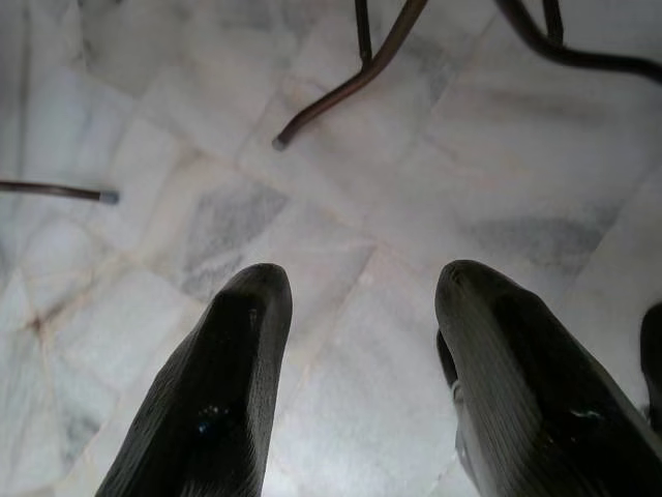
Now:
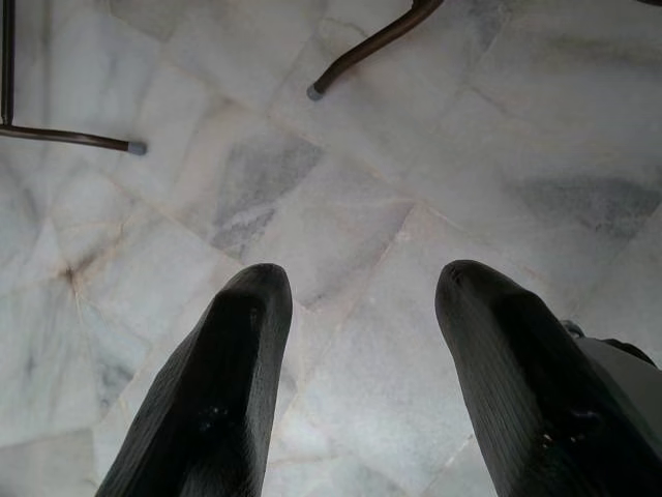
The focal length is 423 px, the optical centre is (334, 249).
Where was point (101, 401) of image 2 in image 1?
[65, 456]
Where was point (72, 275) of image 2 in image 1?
[40, 326]
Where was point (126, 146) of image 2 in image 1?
[98, 196]
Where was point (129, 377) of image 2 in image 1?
[95, 429]
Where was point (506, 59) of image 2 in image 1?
[454, 111]
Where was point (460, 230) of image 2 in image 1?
[420, 270]
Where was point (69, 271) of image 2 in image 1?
[37, 322]
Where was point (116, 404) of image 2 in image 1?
[80, 459]
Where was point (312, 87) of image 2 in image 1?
[277, 138]
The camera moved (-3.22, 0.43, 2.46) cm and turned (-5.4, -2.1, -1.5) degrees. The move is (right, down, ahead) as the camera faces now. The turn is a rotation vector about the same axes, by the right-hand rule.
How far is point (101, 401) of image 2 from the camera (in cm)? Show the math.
Same point in image 1: (65, 456)
Lens distortion: small
Without the rotation = (65, 456) rotated by (5.4, 2.1, 1.5) degrees = (92, 398)
Parallax in x = 92 - 101 = -9 px, too small to triangulate
Depth by eye ≈ 85.1 cm
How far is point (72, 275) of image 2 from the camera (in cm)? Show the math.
Same point in image 1: (40, 326)
Lens distortion: small
Without the rotation = (40, 326) rotated by (5.4, 2.1, 1.5) degrees = (64, 277)
Parallax in x = 64 - 72 = -8 px, too small to triangulate
Depth by eye ≈ 89.3 cm
